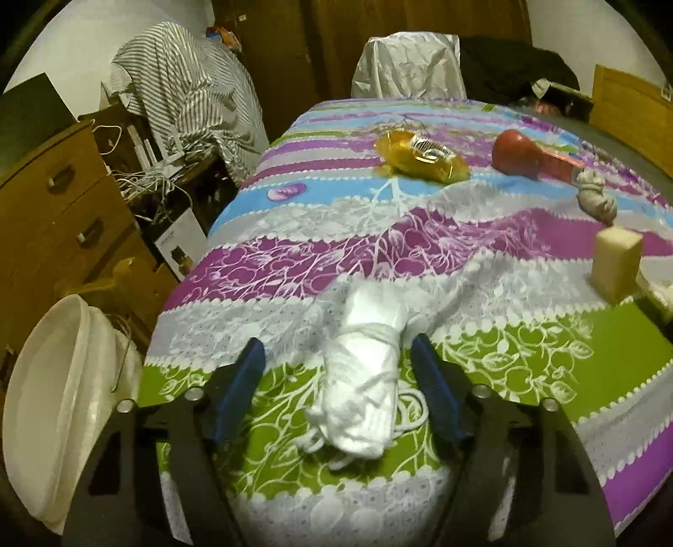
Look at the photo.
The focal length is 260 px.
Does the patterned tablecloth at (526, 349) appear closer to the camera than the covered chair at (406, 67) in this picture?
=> Yep.
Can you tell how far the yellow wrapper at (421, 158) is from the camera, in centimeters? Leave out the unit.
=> 23.9
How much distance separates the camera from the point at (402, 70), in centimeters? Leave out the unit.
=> 109.7
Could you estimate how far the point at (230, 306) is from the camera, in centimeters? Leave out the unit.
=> 14.4
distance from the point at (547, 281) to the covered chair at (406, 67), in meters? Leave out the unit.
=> 1.577
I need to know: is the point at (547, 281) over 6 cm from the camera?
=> Yep.
